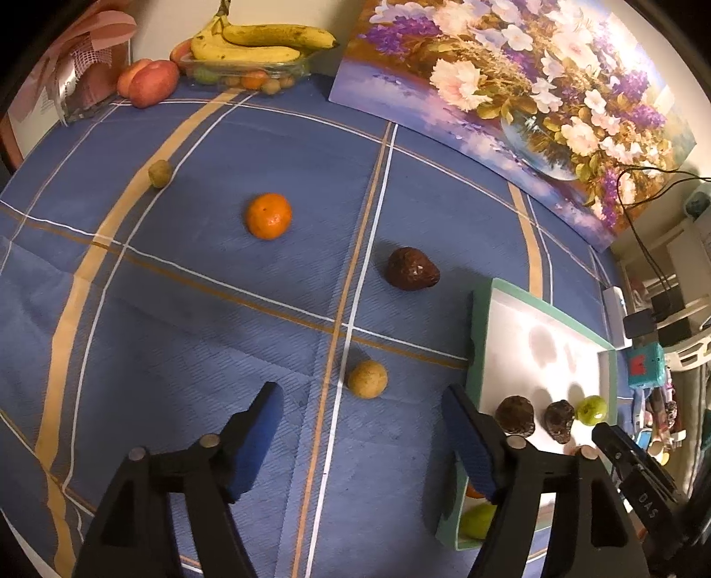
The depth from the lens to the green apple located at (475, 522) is 14.9 cm.
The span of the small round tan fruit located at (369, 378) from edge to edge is 2.4 cm.
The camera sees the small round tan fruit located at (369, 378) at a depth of 16.9 cm.
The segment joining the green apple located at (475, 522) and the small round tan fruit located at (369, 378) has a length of 14.7 cm.
